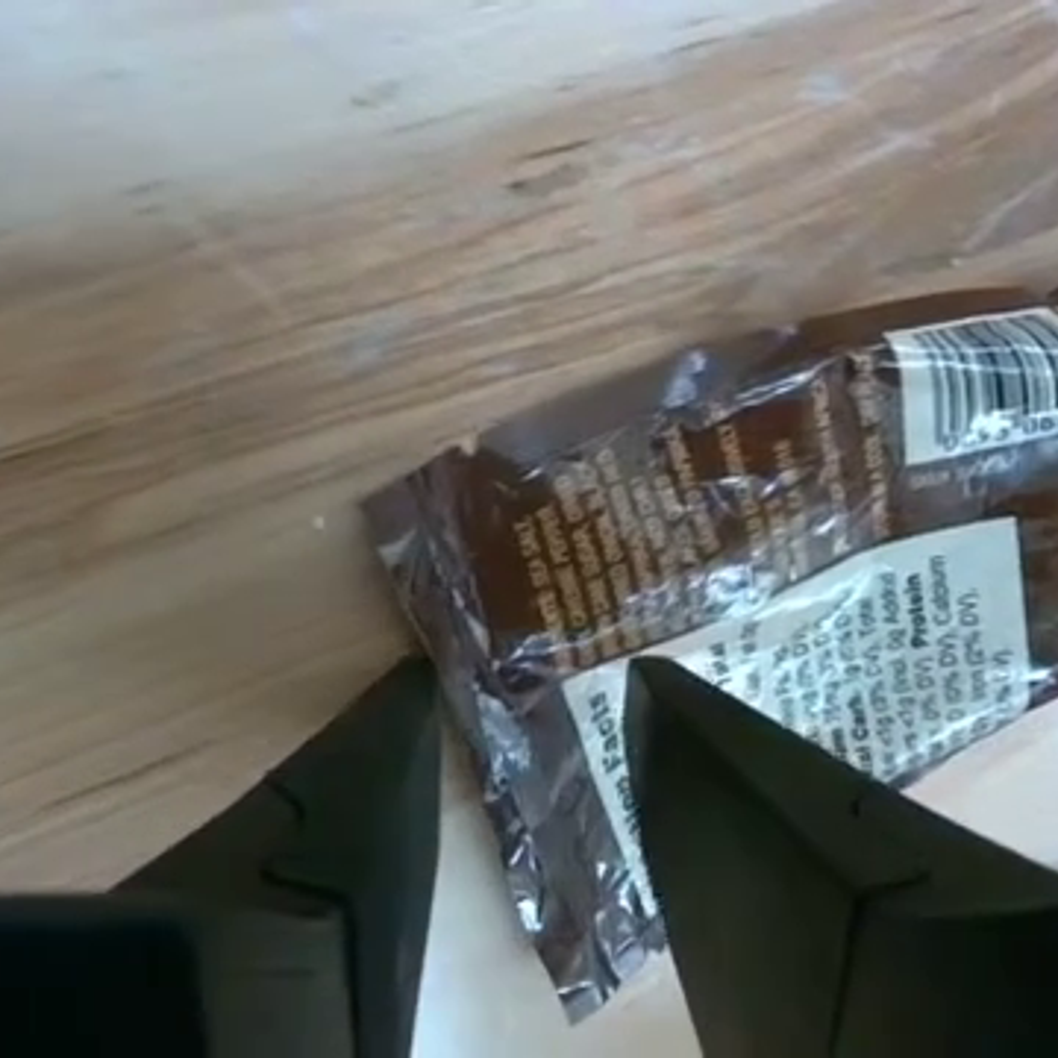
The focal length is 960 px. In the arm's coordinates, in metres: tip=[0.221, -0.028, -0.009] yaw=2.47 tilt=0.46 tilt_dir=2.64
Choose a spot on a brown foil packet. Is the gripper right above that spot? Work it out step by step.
Brown foil packet: at (894, 559)
Where the gripper would land: (546, 704)
Error right in the image: about 0.041 m
Error up in the image: about 0.014 m
Image right, in the arm's axes = (cos(yaw), sin(yaw)) = (cos(2.47), sin(2.47)) = (-0.783, 0.622)
Image up, in the arm's axes = (-sin(yaw), cos(yaw)) = (-0.622, -0.783)
Move = error right * image right + error up * image up = 0.041 * (-0.783, 0.622) + 0.014 * (-0.622, -0.783) = (-0.041, 0.015) m
New position = tip + move = (0.221, -0.028) + (-0.041, 0.015) = (0.180, -0.013) m
Distance to move = sqrt((-0.041)^2 + 0.015^2) = 0.044 m
Lined up (within 0.02 m)? 0.044 >= 0.02, so no
